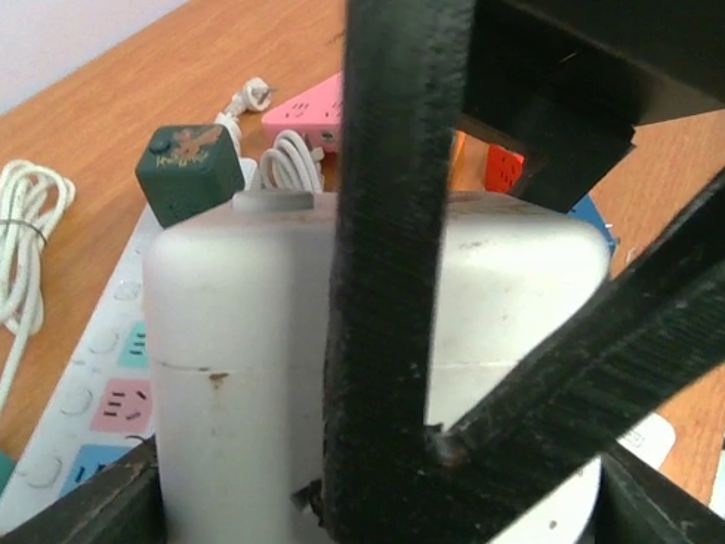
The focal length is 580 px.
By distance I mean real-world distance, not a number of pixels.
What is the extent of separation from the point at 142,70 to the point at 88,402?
43.3 cm

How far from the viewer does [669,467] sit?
32.7 cm

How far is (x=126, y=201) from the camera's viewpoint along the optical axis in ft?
1.648

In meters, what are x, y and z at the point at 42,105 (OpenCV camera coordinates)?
(-0.337, -0.175, 0.609)

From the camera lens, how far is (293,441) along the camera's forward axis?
0.066 metres

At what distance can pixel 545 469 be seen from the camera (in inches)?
2.41

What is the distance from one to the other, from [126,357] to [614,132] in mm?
326

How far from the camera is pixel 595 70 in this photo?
11.0 centimetres

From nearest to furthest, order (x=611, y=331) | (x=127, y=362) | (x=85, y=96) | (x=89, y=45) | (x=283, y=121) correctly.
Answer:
1. (x=611, y=331)
2. (x=127, y=362)
3. (x=283, y=121)
4. (x=85, y=96)
5. (x=89, y=45)

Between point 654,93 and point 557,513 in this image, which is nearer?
point 557,513

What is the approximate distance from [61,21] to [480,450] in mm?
713

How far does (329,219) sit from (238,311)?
0.049 ft

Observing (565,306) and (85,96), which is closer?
(565,306)

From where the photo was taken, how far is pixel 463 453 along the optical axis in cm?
6.3

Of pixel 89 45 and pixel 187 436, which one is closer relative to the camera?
pixel 187 436

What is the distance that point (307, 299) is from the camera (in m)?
0.063

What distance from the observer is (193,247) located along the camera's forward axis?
0.064 metres

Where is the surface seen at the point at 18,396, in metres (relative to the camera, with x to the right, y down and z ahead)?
(-0.226, 0.082, 0.385)

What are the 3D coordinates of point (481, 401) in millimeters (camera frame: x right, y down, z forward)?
(13, 14, 65)

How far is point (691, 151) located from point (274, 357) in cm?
54.4

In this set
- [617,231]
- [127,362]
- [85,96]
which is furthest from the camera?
[85,96]

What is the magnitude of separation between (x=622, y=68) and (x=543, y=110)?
1.8 cm

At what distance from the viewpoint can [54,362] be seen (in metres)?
0.400
